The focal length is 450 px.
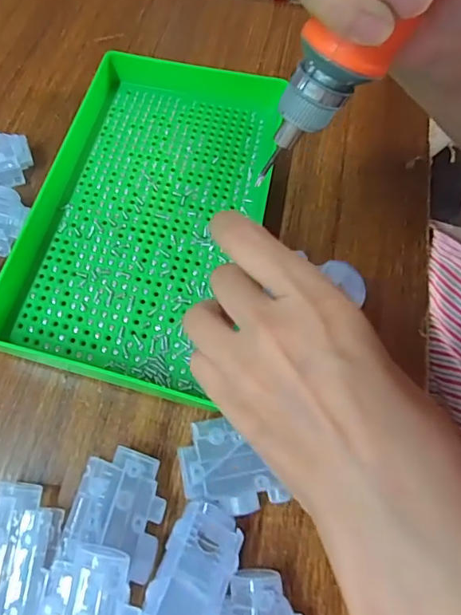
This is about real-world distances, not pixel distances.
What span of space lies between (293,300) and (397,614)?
0.097 meters

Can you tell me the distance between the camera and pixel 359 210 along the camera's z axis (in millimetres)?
348

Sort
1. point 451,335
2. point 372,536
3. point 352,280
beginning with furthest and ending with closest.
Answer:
1. point 451,335
2. point 352,280
3. point 372,536

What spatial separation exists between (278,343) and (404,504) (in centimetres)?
6.1

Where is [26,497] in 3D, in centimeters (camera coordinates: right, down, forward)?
(-10.5, 9.3, 23.5)

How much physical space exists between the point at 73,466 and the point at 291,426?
0.146 meters

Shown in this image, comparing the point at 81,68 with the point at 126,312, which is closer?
the point at 126,312

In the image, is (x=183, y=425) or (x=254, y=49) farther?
(x=254, y=49)

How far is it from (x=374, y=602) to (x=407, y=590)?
0.44 inches

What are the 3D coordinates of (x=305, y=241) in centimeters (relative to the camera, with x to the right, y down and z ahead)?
(4.9, -5.1, 33.0)

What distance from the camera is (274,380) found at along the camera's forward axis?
0.602 ft

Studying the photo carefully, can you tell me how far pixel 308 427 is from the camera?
7.01 inches

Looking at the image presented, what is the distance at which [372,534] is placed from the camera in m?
0.168

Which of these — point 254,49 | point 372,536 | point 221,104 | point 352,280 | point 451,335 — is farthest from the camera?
point 451,335

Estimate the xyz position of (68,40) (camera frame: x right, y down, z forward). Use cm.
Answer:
(-15.3, -25.4, 37.2)

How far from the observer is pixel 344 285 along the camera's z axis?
22.6cm

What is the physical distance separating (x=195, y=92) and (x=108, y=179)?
10.6cm

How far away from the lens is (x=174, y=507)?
271mm

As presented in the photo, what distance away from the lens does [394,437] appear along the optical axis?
171mm

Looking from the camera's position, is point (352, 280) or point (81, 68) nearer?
point (352, 280)

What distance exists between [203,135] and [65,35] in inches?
7.24

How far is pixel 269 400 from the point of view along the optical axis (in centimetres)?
18.5

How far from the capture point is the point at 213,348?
0.670ft
